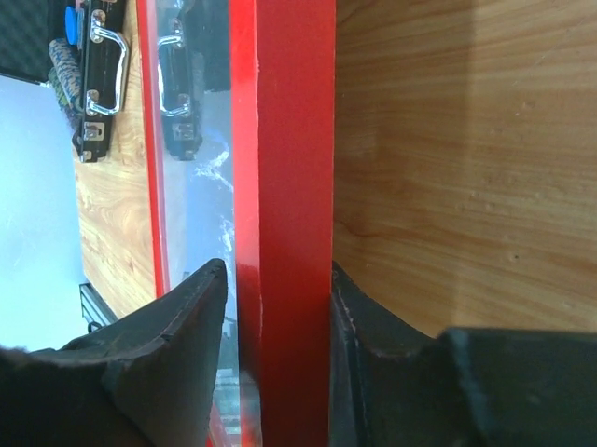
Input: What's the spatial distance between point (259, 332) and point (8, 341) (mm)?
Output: around 920mm
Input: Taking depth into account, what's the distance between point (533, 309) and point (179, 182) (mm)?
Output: around 263mm
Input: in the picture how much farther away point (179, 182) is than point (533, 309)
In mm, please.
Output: around 178mm
